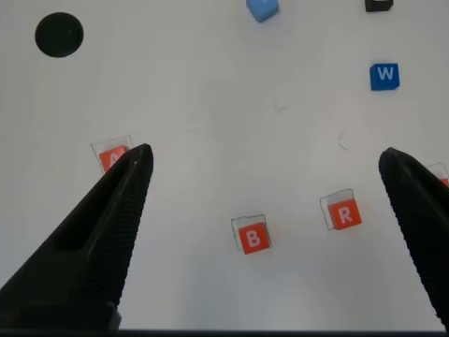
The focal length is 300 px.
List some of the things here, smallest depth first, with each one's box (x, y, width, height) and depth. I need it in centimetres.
- red letter cube: [239, 222, 30, 33], 34.1 cm
- red letter cube: [99, 146, 28, 26], 34.3 cm
- red letter cube: [321, 189, 41, 41], 34.7 cm
- blue letter cube: [369, 64, 31, 27], 36.4 cm
- dark green round object: [35, 12, 48, 46], 36.7 cm

